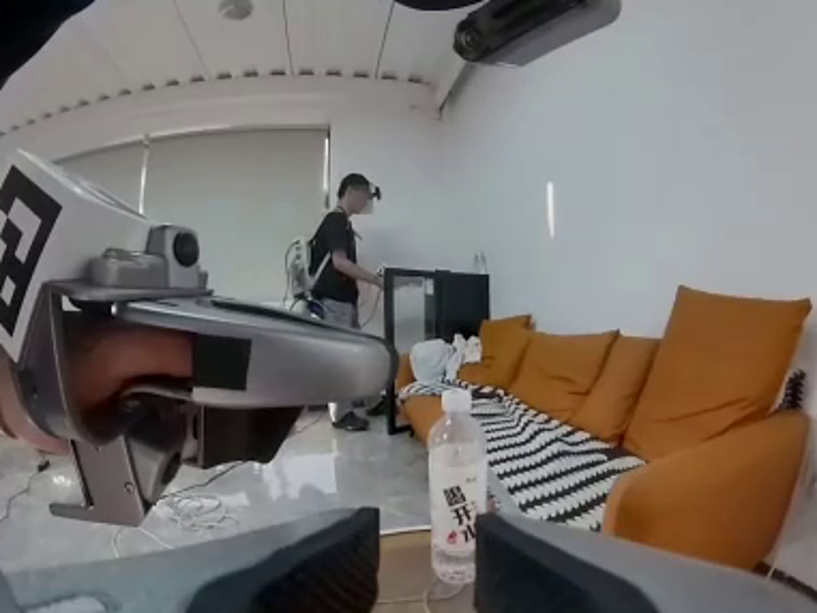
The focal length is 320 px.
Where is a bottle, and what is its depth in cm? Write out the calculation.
Location: (459, 466)
Edge pixels: (429, 486), (485, 486)
Size in the image = 485 - 429 = 56 px
Real size ≈ 6.0 cm
Distance from the camera = focal length · real size / size in the image = 320 · 6.0 / 56 = 34.3 cm
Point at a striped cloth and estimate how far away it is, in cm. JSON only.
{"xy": [558, 474], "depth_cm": 72.8}
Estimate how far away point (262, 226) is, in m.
2.670
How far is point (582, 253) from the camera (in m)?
1.345
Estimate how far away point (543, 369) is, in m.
1.307
